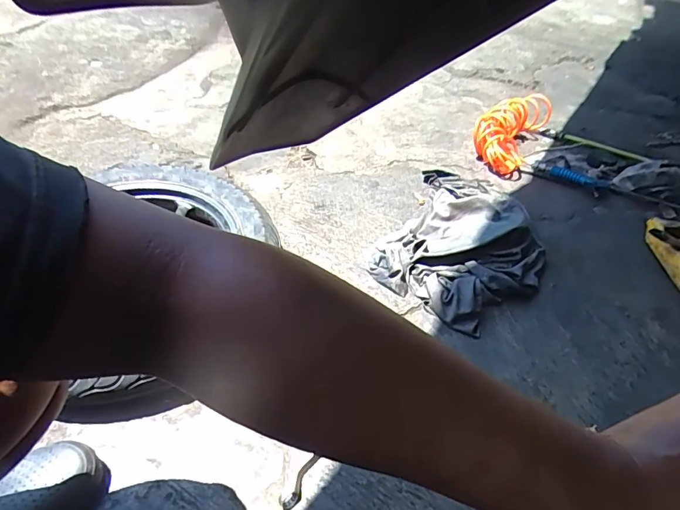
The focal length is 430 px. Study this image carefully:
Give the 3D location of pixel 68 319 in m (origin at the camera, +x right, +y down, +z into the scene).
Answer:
(-0.109, 0.026, 0.173)

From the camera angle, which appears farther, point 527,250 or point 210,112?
point 210,112

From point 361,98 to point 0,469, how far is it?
0.402 metres

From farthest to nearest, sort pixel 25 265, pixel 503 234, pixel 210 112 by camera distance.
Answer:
pixel 210 112
pixel 503 234
pixel 25 265

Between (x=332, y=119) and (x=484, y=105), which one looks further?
(x=484, y=105)

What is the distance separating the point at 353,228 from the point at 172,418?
0.528 m

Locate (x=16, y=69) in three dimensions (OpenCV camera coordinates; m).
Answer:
(-1.016, -0.582, 1.353)

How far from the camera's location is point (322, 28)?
0.597ft

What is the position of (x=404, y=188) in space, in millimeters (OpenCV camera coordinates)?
(162, -166, 1076)

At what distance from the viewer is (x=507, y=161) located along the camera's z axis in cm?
116.5

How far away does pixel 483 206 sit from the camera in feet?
3.024

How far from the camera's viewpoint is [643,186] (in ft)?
3.510

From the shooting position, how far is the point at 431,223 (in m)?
0.892

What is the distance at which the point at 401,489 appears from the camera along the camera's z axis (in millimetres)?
562

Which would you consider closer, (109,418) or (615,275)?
(109,418)

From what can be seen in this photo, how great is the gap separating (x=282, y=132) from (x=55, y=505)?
1.658 feet

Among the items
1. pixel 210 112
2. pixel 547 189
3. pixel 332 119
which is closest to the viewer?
pixel 332 119

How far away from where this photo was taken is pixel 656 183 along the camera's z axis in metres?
1.056

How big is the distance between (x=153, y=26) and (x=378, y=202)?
50.15 inches

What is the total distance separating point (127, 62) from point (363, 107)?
1473mm

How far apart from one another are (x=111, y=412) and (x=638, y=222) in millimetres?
1164

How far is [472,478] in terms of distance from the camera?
17.9 cm

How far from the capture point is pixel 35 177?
0.570 feet
